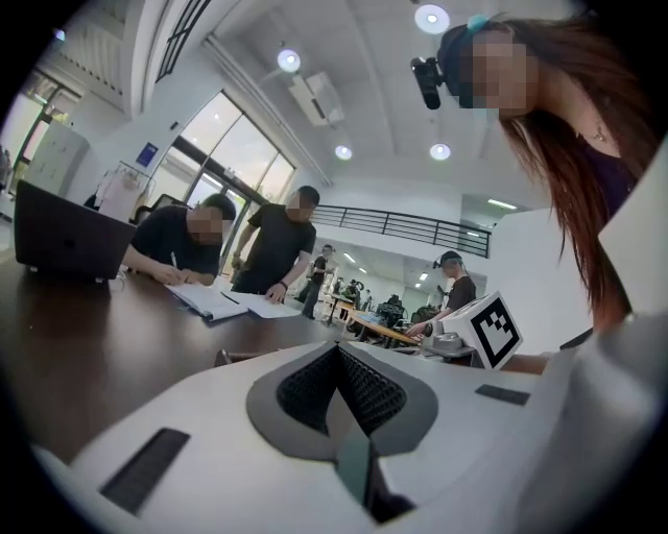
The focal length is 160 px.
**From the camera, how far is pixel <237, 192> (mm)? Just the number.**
3686

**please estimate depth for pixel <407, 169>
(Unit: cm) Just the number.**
467.3

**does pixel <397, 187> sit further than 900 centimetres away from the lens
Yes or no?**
no

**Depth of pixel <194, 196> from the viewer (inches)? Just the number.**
109.7

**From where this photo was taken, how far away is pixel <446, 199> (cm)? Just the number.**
404.5

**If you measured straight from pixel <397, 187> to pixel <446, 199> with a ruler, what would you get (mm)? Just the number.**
1617

